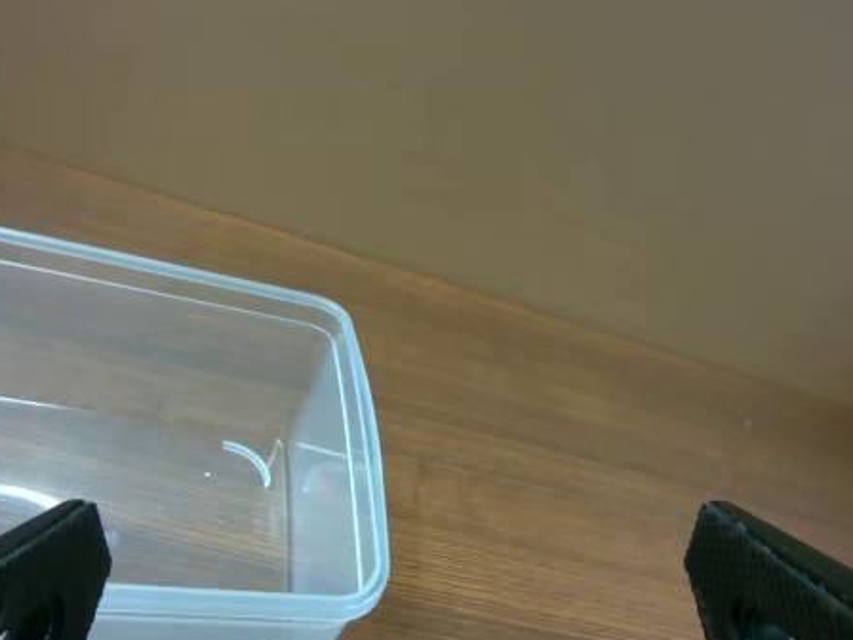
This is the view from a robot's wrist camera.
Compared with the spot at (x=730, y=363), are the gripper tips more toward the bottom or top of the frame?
Bottom
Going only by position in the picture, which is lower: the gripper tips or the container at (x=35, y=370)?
The gripper tips
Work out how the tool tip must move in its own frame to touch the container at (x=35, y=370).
21.6 cm to the left, 11.6 cm down, 23.5 cm forward
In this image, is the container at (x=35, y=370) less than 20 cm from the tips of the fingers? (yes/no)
No
